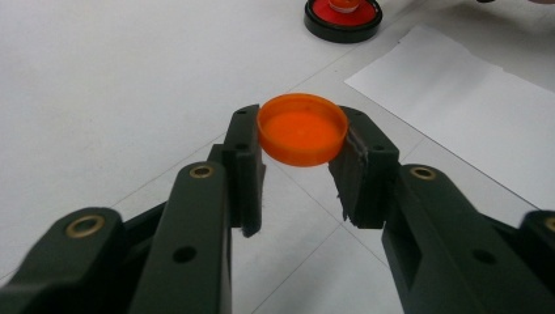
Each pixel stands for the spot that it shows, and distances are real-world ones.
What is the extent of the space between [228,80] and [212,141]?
2.31 inches

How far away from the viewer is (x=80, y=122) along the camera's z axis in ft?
0.624

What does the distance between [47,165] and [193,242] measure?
0.168 metres

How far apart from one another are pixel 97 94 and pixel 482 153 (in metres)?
0.267

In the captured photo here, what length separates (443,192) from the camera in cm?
7.1

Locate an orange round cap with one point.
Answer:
(301,130)

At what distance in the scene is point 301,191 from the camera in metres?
0.165

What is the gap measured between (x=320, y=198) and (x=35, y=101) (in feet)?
0.685

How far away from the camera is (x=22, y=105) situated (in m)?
0.197

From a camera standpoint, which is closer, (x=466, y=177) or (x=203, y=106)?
(x=466, y=177)

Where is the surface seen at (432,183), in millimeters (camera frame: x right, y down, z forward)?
(41, 7, 75)

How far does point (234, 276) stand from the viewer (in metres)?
0.138

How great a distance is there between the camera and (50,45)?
0.236m

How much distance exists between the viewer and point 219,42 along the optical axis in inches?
9.55

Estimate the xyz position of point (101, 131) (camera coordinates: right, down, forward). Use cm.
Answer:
(-11.6, -1.7, 18.6)

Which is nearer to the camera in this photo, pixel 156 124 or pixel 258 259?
pixel 258 259

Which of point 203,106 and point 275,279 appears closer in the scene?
point 275,279

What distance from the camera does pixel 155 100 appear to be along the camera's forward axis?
0.666ft

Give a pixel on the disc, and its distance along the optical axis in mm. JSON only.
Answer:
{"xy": [343, 15], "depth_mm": 247}
